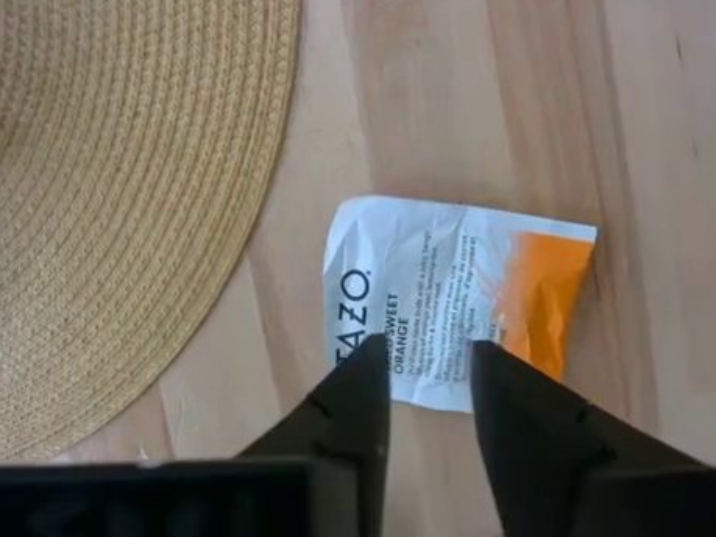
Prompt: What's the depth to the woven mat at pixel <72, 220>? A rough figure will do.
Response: 185 millimeters

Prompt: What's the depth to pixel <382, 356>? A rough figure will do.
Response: 94 millimeters

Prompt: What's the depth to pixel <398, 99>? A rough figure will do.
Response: 162 millimeters

